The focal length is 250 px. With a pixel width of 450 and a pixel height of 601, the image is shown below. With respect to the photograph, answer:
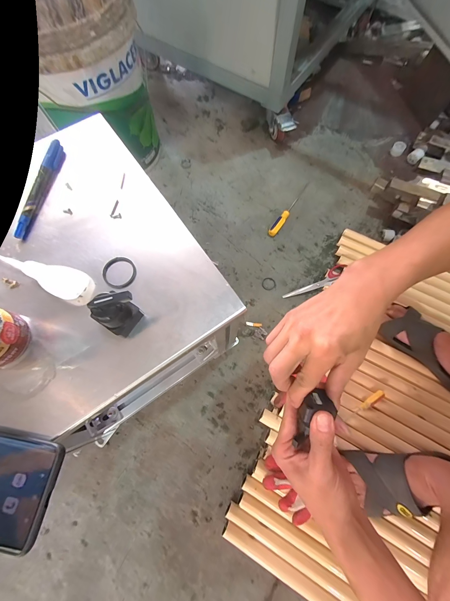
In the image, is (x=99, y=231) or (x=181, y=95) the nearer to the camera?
(x=99, y=231)

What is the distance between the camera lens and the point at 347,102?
0.840 m

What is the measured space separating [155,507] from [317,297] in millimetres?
537

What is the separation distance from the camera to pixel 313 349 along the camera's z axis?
219 mm

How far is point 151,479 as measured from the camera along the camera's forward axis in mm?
511

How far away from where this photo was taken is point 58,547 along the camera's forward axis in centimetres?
48.4

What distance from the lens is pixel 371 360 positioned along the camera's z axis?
540mm

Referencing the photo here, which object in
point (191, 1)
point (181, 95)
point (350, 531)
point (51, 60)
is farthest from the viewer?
point (181, 95)

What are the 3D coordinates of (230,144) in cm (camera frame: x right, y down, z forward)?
(1.7, -50.5, 79.6)

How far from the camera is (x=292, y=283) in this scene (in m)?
0.645

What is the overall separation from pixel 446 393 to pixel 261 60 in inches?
34.48

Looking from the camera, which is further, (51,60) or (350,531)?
(51,60)

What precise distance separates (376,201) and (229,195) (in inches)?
17.15

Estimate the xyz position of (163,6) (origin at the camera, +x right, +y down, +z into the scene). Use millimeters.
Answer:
(-169, -809, 677)

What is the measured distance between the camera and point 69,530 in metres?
0.493

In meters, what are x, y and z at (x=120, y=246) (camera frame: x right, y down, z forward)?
(-0.120, -0.062, 0.283)

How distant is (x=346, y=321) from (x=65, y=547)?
26.88 inches

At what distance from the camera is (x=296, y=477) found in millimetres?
253

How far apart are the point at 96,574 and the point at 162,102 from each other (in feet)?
4.154

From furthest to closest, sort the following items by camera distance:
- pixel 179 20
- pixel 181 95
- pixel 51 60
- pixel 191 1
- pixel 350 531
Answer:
pixel 181 95 > pixel 179 20 > pixel 191 1 > pixel 51 60 > pixel 350 531

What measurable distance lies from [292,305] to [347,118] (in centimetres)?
70.0

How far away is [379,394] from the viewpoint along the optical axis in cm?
49.9

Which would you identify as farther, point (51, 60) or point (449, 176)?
point (449, 176)
